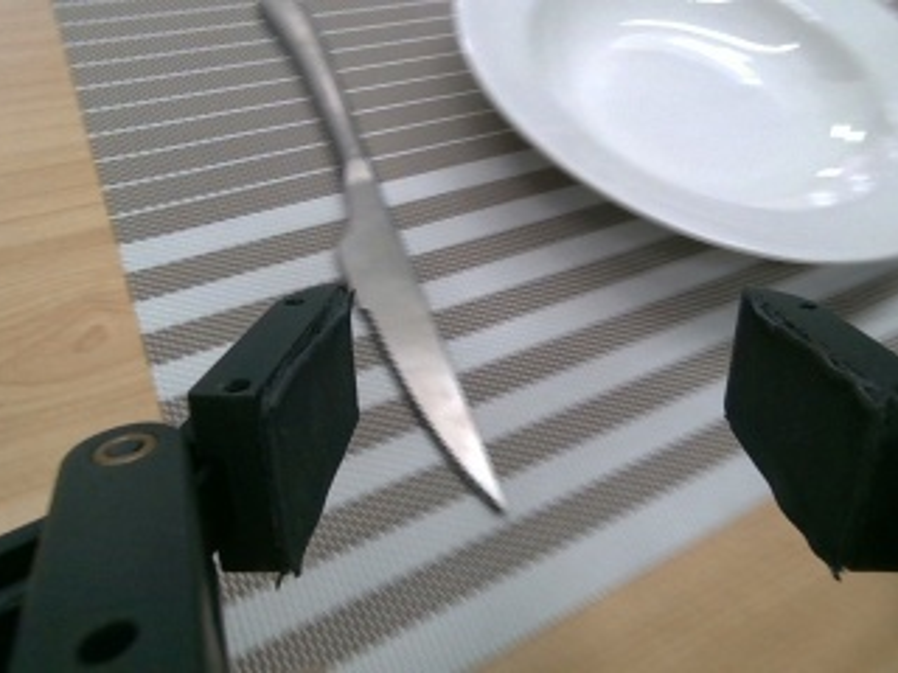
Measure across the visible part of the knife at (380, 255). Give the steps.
Actual size ≈ 2.1 cm
Opposite edges: (342, 271), (402, 247)
Apparent size = √((402 - 342)² + (271 - 247)²) = 65 px
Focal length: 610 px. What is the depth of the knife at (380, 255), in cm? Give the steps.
Distance from the camera = focal length · actual size / apparent size = 610 · 2.1 / 65 = 19.7 cm
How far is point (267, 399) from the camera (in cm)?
7.2
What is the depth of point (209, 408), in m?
0.070
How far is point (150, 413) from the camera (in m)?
0.160
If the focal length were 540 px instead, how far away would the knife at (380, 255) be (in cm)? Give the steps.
Distance from the camera = focal length · actual size / apparent size = 540 · 2.1 / 65 = 17.4 cm
